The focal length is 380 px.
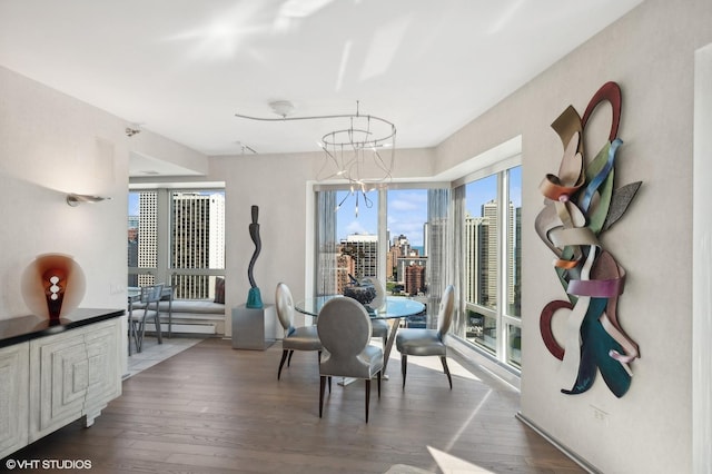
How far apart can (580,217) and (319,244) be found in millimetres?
3976

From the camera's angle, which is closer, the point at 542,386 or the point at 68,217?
the point at 542,386

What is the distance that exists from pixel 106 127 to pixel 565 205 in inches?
161

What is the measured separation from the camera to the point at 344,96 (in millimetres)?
3260

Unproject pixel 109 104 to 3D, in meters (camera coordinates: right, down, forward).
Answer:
(-2.27, -1.22, 3.47)

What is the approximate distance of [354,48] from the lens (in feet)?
8.02

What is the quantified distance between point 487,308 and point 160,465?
367cm

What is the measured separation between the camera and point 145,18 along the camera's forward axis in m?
2.11

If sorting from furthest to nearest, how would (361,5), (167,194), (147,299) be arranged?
1. (167,194)
2. (147,299)
3. (361,5)

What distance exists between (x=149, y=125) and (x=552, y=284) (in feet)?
13.9

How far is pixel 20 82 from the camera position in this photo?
2.86 m

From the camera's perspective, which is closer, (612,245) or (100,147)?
(612,245)

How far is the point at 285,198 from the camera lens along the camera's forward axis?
5.48 m

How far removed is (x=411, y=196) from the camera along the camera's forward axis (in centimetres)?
568

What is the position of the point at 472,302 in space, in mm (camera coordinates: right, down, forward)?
(1556, 871, 5047)

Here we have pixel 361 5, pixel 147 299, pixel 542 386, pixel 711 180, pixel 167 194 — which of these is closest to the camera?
pixel 711 180

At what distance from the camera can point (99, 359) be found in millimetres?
2912

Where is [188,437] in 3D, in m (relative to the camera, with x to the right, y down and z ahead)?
(-1.21, 1.45, 2.72)

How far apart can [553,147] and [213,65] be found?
2.49 metres

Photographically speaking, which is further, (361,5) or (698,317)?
(361,5)

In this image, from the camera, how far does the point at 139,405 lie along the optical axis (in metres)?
3.26

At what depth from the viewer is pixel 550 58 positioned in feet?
8.45

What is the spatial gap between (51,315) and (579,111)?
3970 millimetres
